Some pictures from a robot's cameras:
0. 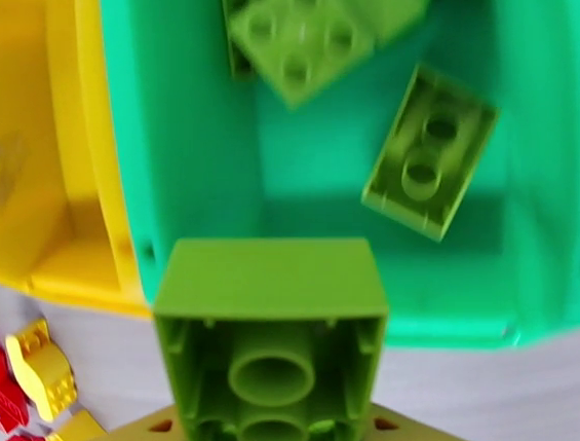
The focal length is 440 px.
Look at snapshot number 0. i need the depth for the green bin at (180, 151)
11.5 centimetres
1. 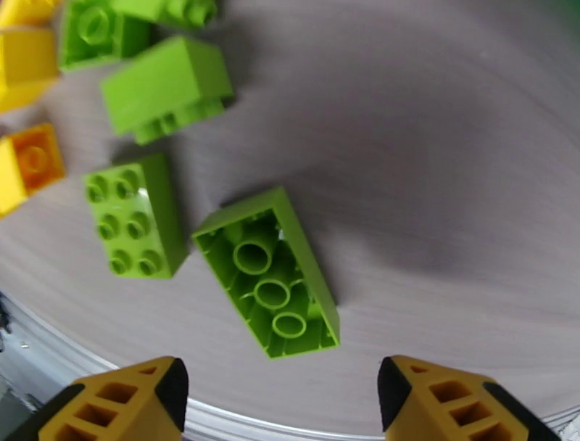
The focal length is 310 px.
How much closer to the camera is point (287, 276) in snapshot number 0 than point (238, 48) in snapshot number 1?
3.8 centimetres
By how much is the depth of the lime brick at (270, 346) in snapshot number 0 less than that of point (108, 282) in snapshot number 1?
9.5 centimetres
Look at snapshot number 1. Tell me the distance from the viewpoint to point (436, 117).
9.3 centimetres
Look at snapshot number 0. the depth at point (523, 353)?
16.8 centimetres
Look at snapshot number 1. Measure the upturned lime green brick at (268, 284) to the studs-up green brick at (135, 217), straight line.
5.5 centimetres
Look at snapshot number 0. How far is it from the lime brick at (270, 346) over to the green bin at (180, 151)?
7.7 centimetres
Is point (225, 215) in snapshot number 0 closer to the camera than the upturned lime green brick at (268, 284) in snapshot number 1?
nope
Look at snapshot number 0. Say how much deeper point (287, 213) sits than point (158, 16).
7.6 centimetres
